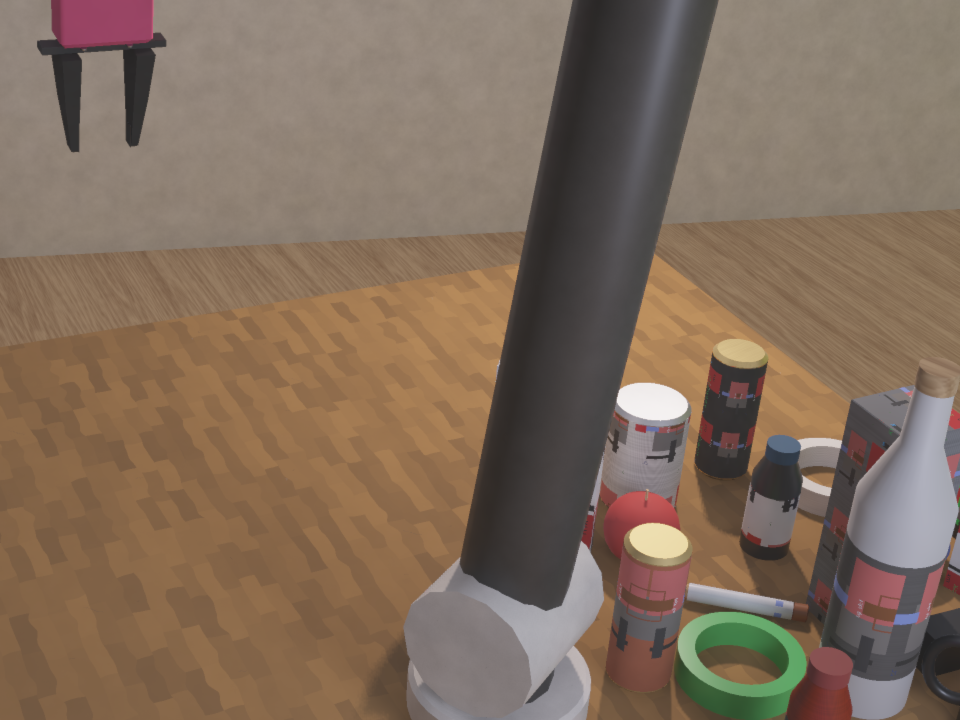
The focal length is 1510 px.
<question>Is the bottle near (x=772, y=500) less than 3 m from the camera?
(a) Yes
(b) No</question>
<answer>a</answer>
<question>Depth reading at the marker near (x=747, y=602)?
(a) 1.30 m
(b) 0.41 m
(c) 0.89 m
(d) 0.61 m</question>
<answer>a</answer>
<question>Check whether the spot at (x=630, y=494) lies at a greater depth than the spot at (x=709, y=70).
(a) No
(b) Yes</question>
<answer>a</answer>
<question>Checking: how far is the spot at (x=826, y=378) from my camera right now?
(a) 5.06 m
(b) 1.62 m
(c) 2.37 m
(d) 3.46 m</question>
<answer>d</answer>
